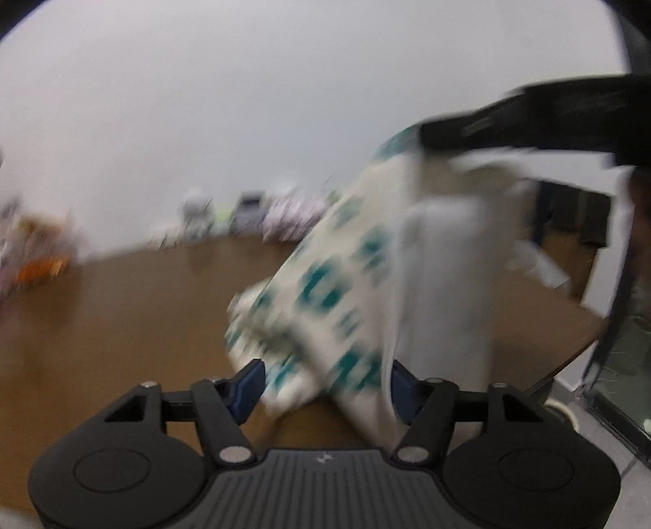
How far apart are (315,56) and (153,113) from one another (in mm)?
515

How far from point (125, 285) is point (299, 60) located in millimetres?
785

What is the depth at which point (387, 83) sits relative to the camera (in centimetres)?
80.3

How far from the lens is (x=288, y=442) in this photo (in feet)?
0.681

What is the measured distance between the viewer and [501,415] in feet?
0.227

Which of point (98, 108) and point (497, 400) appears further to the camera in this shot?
point (98, 108)

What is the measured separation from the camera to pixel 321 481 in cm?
5.1

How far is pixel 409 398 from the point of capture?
10.2cm

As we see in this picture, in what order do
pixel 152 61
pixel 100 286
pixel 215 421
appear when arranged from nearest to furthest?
1. pixel 215 421
2. pixel 100 286
3. pixel 152 61

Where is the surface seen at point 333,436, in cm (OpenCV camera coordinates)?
(0.5, 10.9, 21.3)

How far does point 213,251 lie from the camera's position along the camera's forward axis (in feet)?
2.133

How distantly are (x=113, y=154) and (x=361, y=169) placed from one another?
2.592 feet

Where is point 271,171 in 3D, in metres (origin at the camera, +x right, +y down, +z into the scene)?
(-0.165, -0.362, 0.839)

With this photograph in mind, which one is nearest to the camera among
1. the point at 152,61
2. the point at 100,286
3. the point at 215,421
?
the point at 215,421

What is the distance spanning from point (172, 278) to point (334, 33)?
86.9 centimetres

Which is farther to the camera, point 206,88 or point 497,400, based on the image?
point 206,88

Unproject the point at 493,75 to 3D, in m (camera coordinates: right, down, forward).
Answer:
(0.688, -0.902, 0.858)

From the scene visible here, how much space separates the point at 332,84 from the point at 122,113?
2.137ft

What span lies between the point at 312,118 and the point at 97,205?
28.60 inches

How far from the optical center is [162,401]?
0.265 feet

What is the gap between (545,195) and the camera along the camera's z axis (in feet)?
2.418

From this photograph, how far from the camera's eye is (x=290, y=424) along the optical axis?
0.225 m

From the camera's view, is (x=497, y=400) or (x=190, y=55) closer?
(x=497, y=400)
